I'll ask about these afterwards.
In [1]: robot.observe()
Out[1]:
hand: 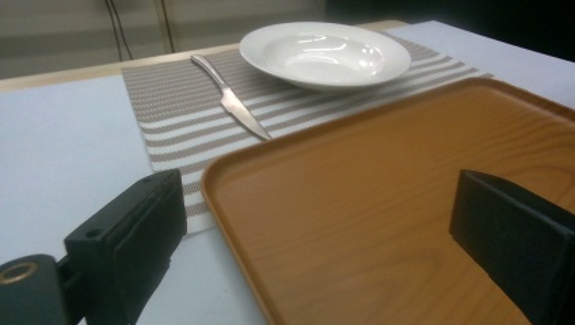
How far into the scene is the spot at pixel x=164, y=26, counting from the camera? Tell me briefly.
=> 50.2 in or so.
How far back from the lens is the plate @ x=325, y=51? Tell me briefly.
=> Looks like 16.6 in.
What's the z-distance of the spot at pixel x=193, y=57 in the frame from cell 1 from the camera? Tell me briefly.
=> 15.8 in.
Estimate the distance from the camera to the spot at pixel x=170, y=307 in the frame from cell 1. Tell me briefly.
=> Its depth is about 6.2 in.
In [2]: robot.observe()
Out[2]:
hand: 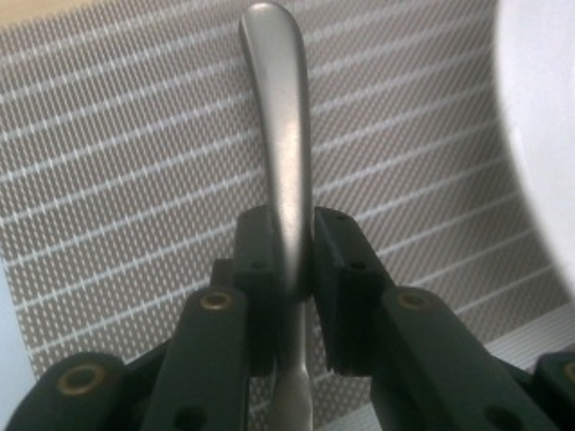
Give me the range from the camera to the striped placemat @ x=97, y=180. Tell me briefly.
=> Maybe 4.4 in.
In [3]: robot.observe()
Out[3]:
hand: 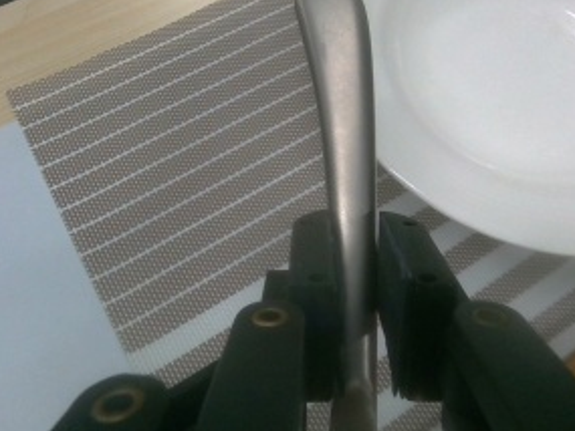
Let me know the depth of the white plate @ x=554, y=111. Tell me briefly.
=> The camera is 8.5 in from the white plate @ x=554, y=111.
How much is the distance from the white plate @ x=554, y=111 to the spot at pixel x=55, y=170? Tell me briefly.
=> Approximately 9.7 in.
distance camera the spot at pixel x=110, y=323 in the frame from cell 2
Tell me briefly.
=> Looks like 4.1 in.
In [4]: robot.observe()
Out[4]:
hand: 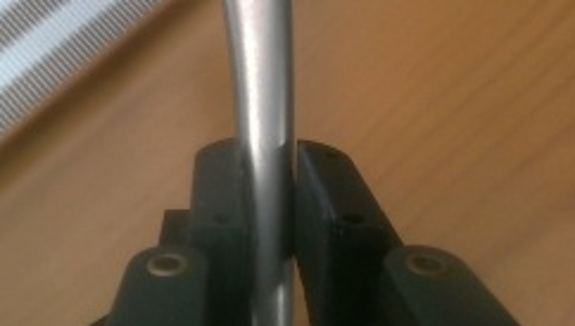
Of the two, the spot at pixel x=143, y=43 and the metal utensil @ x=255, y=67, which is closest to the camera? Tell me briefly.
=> I'd say the metal utensil @ x=255, y=67.
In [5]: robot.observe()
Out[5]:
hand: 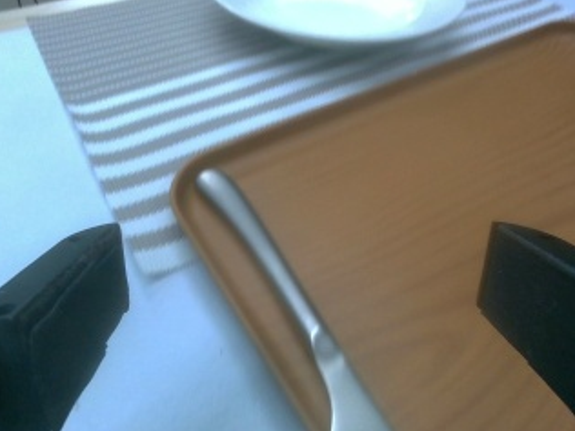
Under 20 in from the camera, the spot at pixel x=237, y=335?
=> yes
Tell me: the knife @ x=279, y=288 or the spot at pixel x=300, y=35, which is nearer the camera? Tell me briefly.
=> Looks like the knife @ x=279, y=288.
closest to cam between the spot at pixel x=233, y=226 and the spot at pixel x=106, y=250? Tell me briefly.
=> The nearer one is the spot at pixel x=106, y=250.
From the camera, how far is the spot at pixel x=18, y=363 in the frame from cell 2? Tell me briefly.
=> Depth: 3.8 in.
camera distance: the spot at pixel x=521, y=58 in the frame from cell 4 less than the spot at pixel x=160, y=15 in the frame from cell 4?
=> no
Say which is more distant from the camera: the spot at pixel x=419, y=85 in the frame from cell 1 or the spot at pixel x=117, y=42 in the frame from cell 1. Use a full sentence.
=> The spot at pixel x=117, y=42 in the frame from cell 1 is farther.
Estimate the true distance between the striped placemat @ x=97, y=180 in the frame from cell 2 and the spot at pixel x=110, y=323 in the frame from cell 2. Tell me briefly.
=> Estimated: 1.6 in.
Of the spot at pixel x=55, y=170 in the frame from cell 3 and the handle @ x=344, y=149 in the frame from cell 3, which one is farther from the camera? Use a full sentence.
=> The spot at pixel x=55, y=170 in the frame from cell 3 is further away.
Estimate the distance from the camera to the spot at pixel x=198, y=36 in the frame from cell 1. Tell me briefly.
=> 54.2 in from the camera.
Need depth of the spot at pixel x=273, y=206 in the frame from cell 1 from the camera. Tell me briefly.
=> 8.2 in, roughly.
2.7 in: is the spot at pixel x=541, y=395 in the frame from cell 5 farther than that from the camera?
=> yes
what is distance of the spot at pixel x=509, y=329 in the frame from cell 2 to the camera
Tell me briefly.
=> It's 4.9 in away.
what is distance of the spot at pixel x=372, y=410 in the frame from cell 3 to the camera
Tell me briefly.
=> 3.5 in, roughly.
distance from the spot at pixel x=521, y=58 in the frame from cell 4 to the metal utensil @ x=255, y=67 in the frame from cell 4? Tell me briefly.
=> Roughly 4.9 in.
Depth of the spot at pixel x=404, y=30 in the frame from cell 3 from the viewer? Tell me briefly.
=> 8.7 in from the camera.
